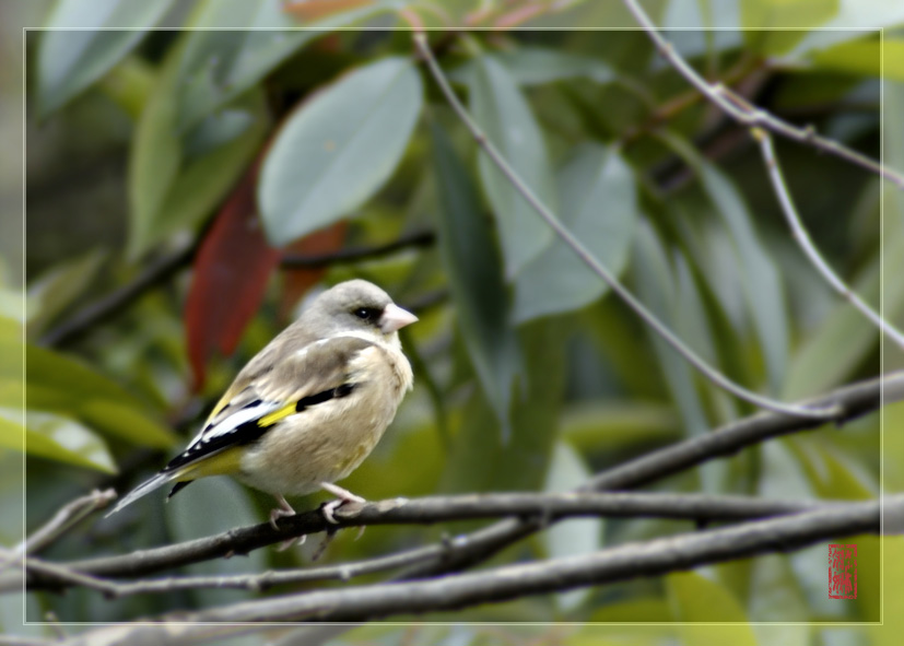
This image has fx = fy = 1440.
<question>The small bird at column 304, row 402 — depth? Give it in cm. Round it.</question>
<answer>47</answer>
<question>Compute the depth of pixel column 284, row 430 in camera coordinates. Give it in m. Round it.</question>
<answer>0.46</answer>
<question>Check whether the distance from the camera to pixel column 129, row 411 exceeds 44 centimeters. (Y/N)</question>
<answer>Y</answer>
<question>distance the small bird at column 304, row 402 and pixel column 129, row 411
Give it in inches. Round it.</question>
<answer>5</answer>
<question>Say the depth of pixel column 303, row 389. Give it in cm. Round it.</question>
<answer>47</answer>
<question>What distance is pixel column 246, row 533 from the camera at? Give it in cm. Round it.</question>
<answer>44</answer>
